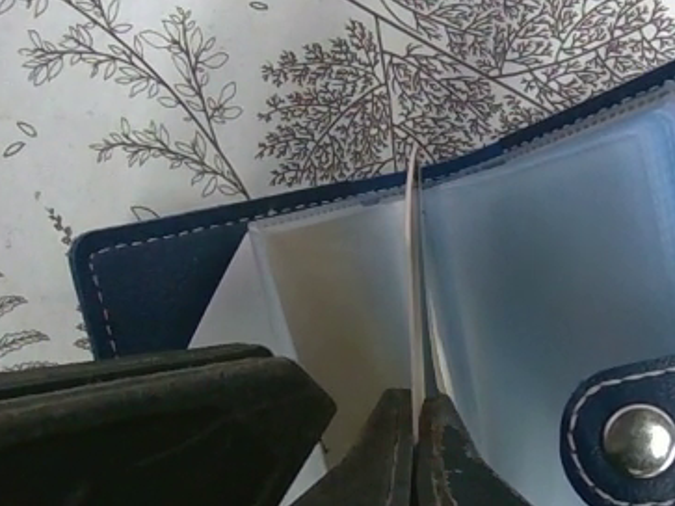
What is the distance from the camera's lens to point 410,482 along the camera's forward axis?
0.10 m

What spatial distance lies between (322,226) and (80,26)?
8.5 cm

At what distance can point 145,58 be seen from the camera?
0.19 m

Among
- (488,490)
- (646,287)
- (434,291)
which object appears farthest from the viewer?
(434,291)

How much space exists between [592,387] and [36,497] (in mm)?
67

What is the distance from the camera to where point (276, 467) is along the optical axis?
0.11 meters

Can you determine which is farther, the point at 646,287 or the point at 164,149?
the point at 164,149

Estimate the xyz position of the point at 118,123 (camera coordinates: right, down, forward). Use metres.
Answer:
(-0.048, -0.028, 0.188)

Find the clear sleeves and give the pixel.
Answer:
(558, 268)

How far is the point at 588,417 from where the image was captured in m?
0.10

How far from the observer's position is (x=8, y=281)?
19.0cm

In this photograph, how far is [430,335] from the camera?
14.2 centimetres

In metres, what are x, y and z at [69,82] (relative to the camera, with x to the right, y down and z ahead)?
(-0.059, -0.038, 0.189)

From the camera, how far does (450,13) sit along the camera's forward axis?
0.18 m

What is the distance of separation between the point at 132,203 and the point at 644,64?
0.390ft

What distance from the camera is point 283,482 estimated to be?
0.11 metres

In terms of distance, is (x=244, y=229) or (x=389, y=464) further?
(x=244, y=229)

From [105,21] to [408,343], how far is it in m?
0.10
